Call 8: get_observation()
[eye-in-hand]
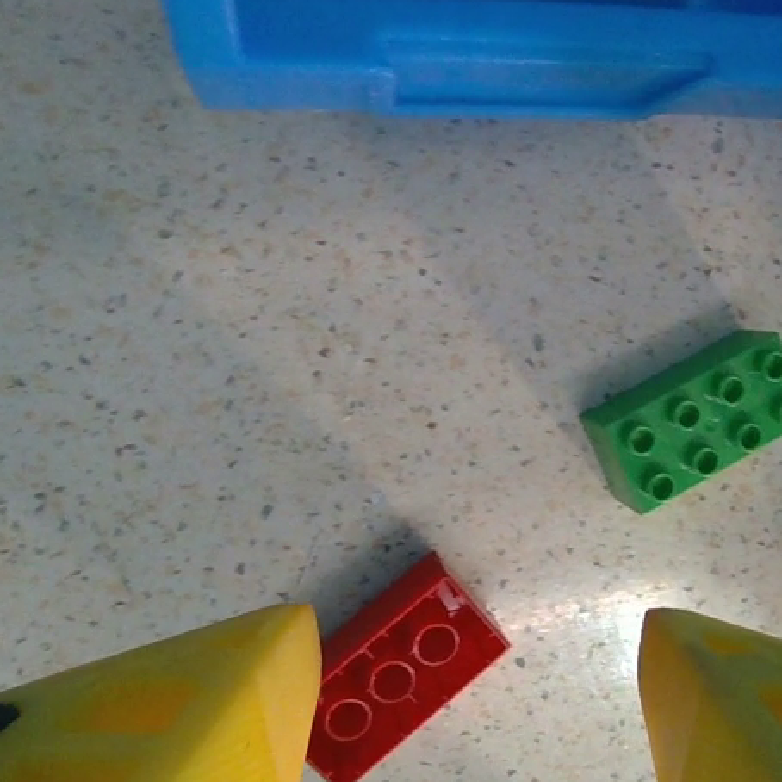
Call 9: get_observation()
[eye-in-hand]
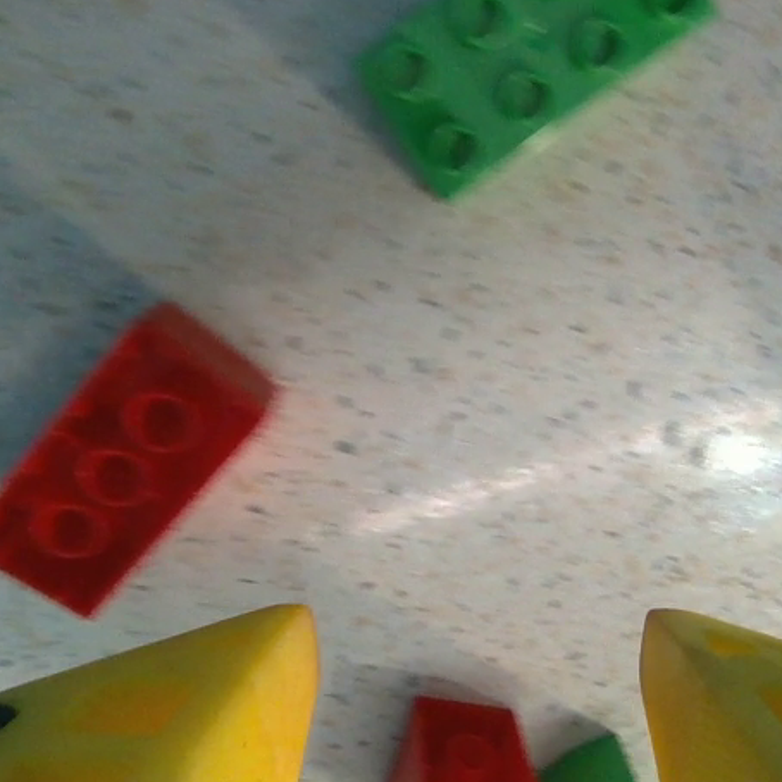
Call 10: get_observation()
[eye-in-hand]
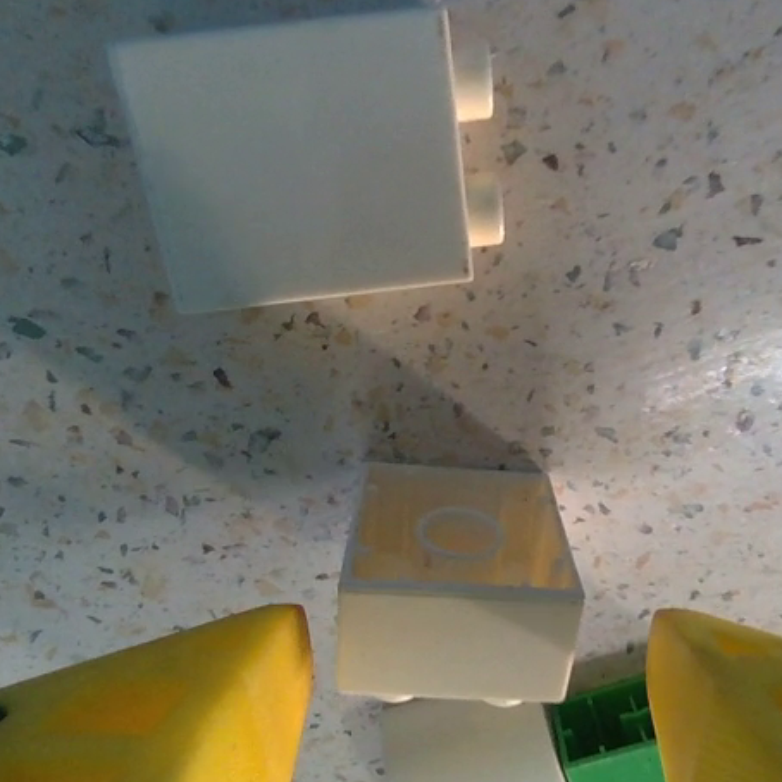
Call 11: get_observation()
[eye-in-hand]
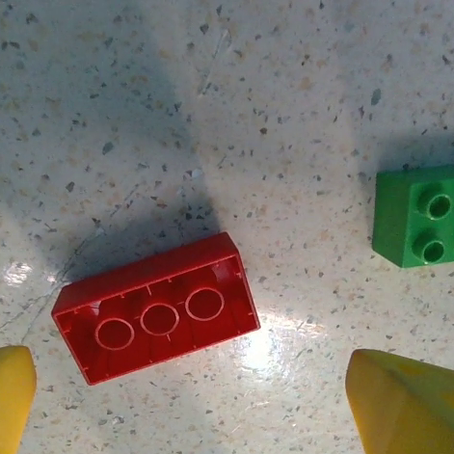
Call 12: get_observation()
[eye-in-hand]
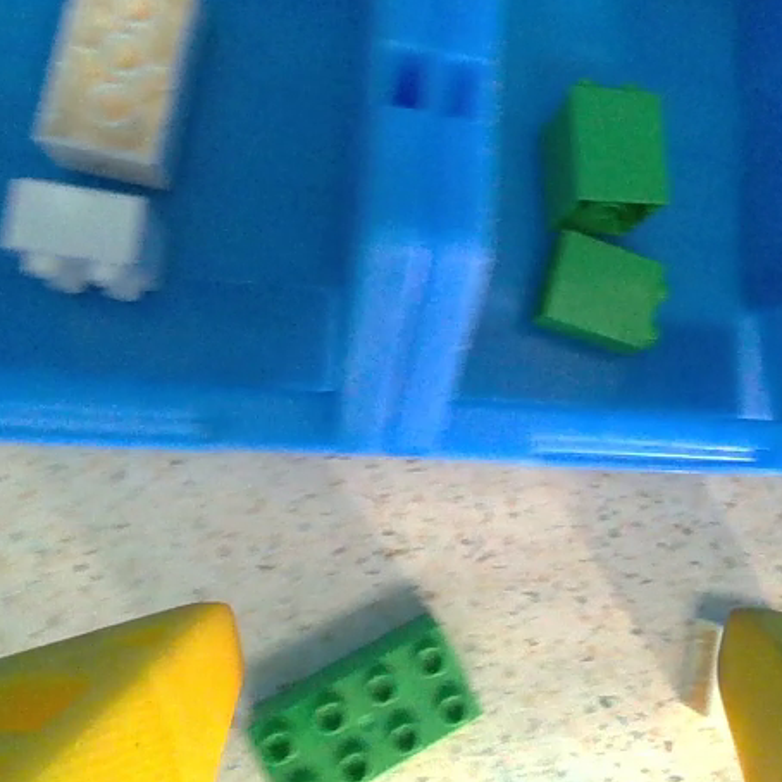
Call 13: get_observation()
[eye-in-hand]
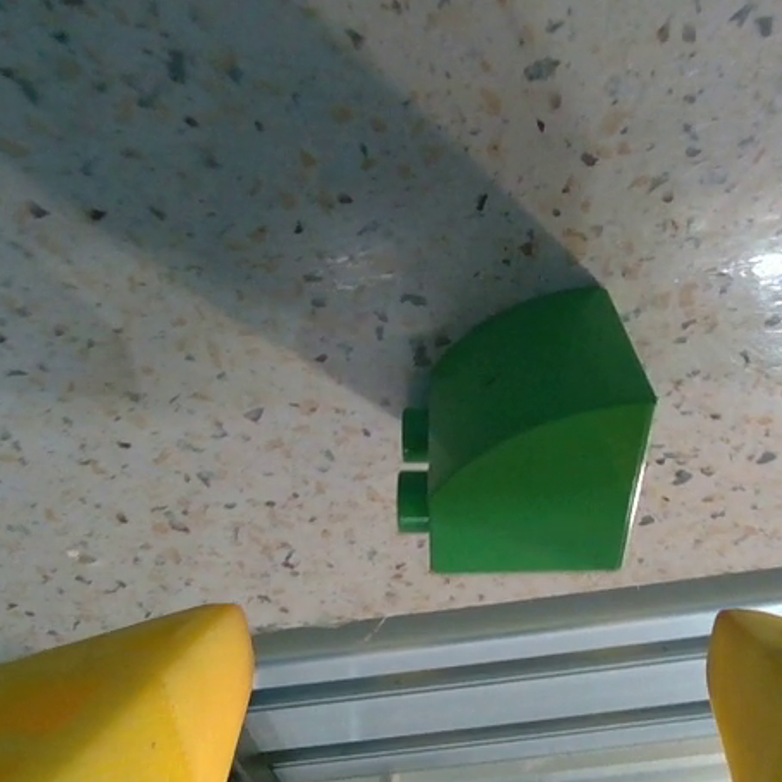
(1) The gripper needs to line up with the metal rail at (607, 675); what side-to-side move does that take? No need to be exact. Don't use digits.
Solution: Right by three centimetres
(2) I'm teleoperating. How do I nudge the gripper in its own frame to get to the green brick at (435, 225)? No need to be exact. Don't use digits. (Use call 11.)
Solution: Right by eight centimetres, up by two centimetres, forward by five centimetres
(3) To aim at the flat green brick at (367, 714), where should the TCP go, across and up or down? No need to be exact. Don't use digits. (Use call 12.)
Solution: Left by three centimetres, down by ten centimetres
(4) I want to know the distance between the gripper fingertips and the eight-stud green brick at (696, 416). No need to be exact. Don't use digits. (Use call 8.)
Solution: Thirteen centimetres
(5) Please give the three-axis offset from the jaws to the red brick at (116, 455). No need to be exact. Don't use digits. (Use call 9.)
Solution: Left by seven centimetres, up by zero centimetres, forward by five centimetres
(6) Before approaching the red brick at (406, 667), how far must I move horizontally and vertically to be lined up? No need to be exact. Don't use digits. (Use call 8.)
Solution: Left by two centimetres, down by eight centimetres
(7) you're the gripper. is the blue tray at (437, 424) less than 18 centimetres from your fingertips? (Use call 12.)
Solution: Yes
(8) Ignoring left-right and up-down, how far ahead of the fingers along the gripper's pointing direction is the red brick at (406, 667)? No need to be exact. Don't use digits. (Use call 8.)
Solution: Seven centimetres
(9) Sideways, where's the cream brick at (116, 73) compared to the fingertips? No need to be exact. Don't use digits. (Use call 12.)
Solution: Left by eleven centimetres
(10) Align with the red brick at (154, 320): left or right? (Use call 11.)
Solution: Left
